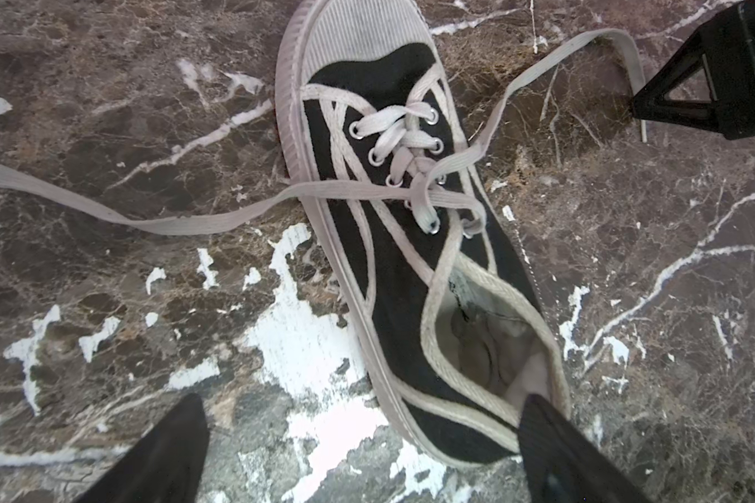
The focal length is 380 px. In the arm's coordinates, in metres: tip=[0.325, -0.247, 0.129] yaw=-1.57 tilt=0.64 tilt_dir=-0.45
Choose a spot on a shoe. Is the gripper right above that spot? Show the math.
Shoe: at (361, 192)
Where the gripper would land: (286, 322)
Error right in the picture ~ 0.025 m
Error up in the picture ~ 0.062 m
Picture right, in the arm's axes = (cos(yaw), sin(yaw)) = (cos(-1.57), sin(-1.57)) = (0.001, -1.000)
Picture up, in the arm's axes = (-sin(yaw), cos(yaw)) = (1.000, 0.001)
Move = error right * picture right + error up * picture up = 0.025 * (0.001, -1.000) + 0.062 * (1.000, 0.001) = (0.062, -0.025) m
New position = tip + move = (0.325, -0.247) + (0.062, -0.025) = (0.387, -0.272) m
Length of the move = sqrt(0.062**2 + (-0.025)**2) = 0.067 m
Lined up (within 0.02 m)? 0.067 >= 0.02, so no
